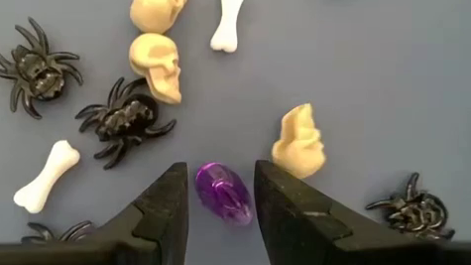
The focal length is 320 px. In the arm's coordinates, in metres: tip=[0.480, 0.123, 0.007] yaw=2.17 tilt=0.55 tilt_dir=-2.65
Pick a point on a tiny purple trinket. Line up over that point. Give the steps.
Tiny purple trinket: at (223, 193)
Going straight down, the gripper lands at: (218, 181)
Error right in the picture: about 0.001 m
Error up in the picture: about -0.003 m
Picture right, in the arm's axes = (cos(yaw), sin(yaw)) = (cos(2.17), sin(2.17)) = (-0.564, 0.826)
Picture up, in the arm's axes = (-sin(yaw), cos(yaw)) = (-0.826, -0.564)
Move = error right * picture right + error up * picture up = 0.001 * (-0.564, 0.826) + (-0.003) * (-0.826, -0.564) = (0.002, 0.003) m
New position = tip + move = (0.480, 0.123) + (0.002, 0.003) = (0.482, 0.126) m
Distance to move = sqrt(0.002^2 + 0.003^2) = 0.004 m
Lined up already (within 0.02 m)? 0.004 < 0.02, so yes
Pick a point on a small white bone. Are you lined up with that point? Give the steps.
Small white bone: at (32, 196)
Going straight down, the gripper lands at: (218, 181)
Error right in the picture: about -0.061 m
Error up in the picture: about -0.004 m
Picture right, in the arm's axes = (cos(yaw), sin(yaw)) = (cos(2.17), sin(2.17)) = (-0.564, 0.826)
Picture up, in the arm's axes = (-sin(yaw), cos(yaw)) = (-0.826, -0.564)
Move = error right * picture right + error up * picture up = -0.061 * (-0.564, 0.826) + (-0.004) * (-0.826, -0.564) = (0.038, -0.048) m
New position = tip + move = (0.480, 0.123) + (0.038, -0.048) = (0.518, 0.075) m
Distance to move = sqrt(0.038^2 + (-0.048)^2) = 0.061 m
Lined up (within 0.02 m)? 0.061 >= 0.02, so no
